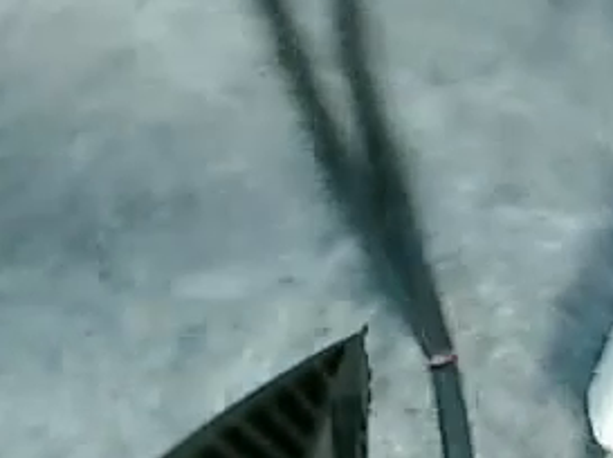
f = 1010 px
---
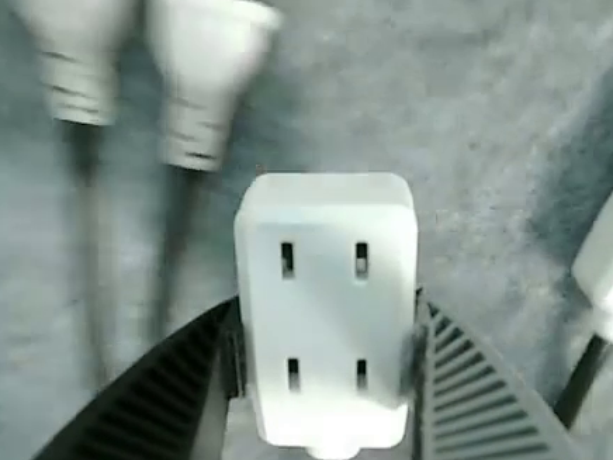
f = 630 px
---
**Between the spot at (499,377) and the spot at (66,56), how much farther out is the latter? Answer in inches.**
That's about 2.7 in.

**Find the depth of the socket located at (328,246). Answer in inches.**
It's about 4.5 in away.

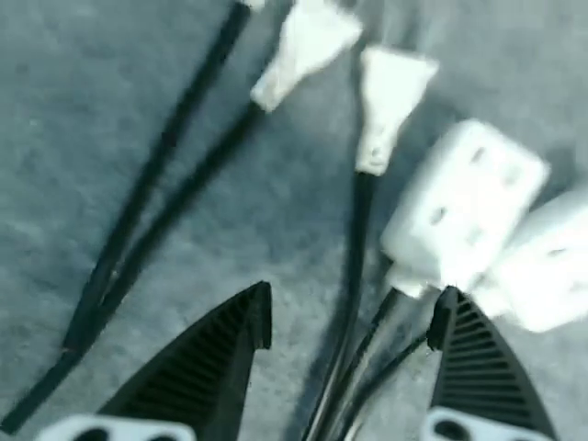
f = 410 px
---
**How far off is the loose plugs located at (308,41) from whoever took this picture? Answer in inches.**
I'd estimate 5.4 in.

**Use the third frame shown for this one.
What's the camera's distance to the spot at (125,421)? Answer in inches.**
I'd estimate 2.9 in.

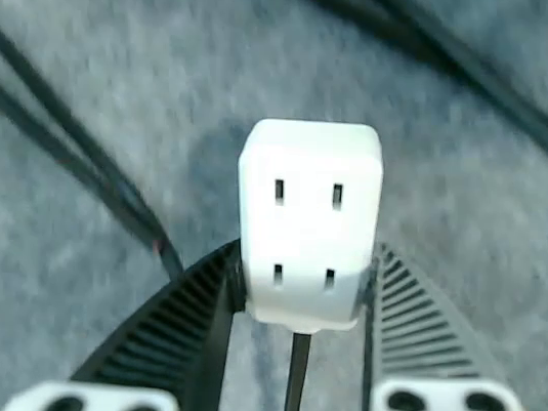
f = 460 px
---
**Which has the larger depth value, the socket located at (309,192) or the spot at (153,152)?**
The spot at (153,152) lies farther out.

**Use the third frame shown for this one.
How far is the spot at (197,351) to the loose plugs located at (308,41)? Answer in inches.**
Roughly 4.0 in in a straight line.

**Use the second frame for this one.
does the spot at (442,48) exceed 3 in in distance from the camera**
Yes

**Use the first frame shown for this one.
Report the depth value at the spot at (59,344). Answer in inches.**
Roughly 9.4 in.

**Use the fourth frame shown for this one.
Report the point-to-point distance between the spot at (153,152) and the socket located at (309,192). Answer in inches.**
Approximately 3.6 in.

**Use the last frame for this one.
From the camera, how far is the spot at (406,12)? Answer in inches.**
5.5 in, roughly.

